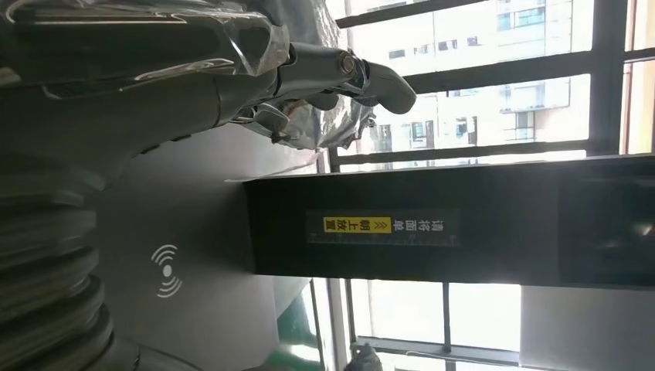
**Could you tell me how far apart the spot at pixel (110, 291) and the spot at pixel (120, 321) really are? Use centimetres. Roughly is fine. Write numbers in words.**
three centimetres

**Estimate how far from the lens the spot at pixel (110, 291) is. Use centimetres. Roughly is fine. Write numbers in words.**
twenty-seven centimetres

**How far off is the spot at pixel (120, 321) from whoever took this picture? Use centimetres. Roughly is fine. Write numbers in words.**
twenty-eight centimetres

